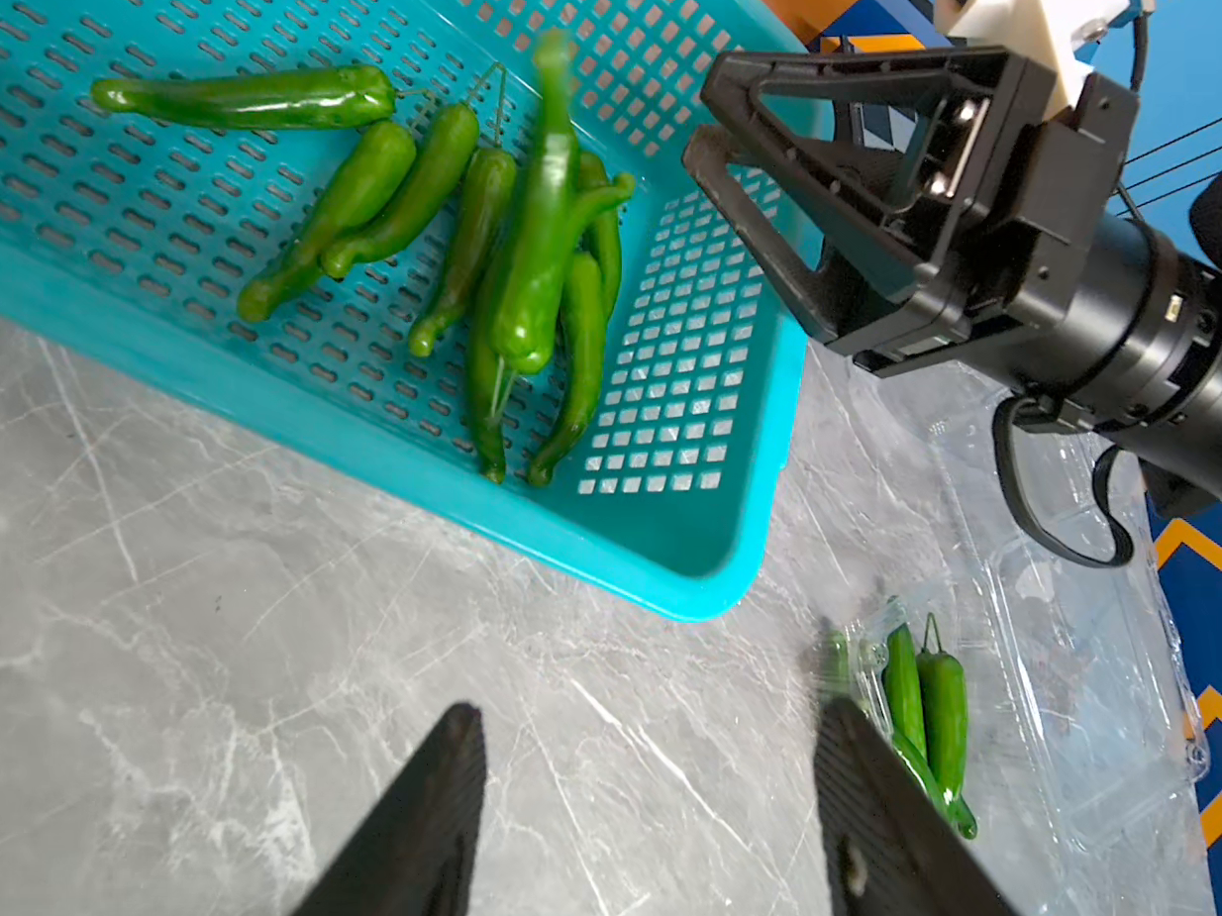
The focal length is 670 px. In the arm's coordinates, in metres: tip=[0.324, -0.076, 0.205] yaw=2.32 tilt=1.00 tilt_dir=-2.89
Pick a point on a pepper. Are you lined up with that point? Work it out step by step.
Pepper: pixel (311, 99)
Going straight down, the gripper lands at: (343, 675)
Gap right in the image ~ -0.048 m
Gap up in the image ~ 0.195 m
Image right, in the arm's axes = (cos(yaw), sin(yaw)) = (cos(2.32), sin(2.32)) = (-0.681, 0.732)
Image up, in the arm's axes = (-sin(yaw), cos(yaw)) = (-0.732, -0.681)
Move = gap right * image right + gap up * image up = -0.048 * (-0.681, 0.732) + 0.195 * (-0.732, -0.681) = (-0.110, -0.168) m
Goal = tip + move = (0.324, -0.076) + (-0.110, -0.168) = (0.214, -0.244) m
Distance to move = sqrt((-0.110)**2 + (-0.168)**2) = 0.201 m
Lined up (within 0.02 m)? 0.201 >= 0.02, so no
